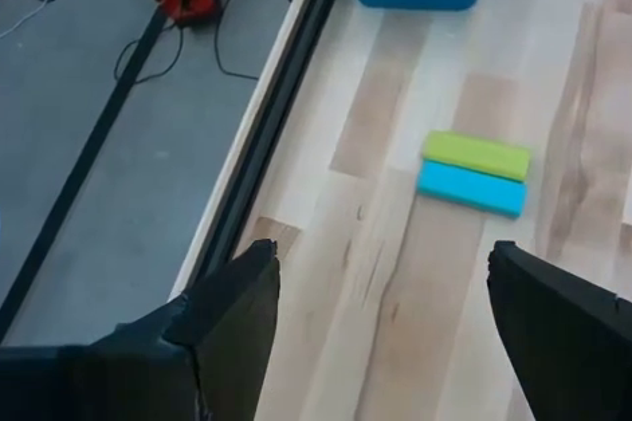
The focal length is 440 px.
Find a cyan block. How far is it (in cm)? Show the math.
Position in the image: (493, 193)
Opposite edges: (420, 175), (524, 202)
Span in pixels = √((524 - 420)² + (202 - 175)²) = 107 px
True span ≈ 7.6 cm
Depth = focal length · true span / span in pixels = 440 · 7.6 / 107 = 31.3 cm
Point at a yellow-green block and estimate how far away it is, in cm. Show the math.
Position in the image: (481, 154)
Opposite edges: (426, 142), (528, 166)
Span in pixels = √((528 - 426)² + (166 - 142)²) = 105 px
True span ≈ 7.6 cm
Depth = focal length · true span / span in pixels = 440 · 7.6 / 105 = 31.8 cm
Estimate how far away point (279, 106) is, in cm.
37.7
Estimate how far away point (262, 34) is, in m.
1.489
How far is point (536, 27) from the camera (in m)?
0.360
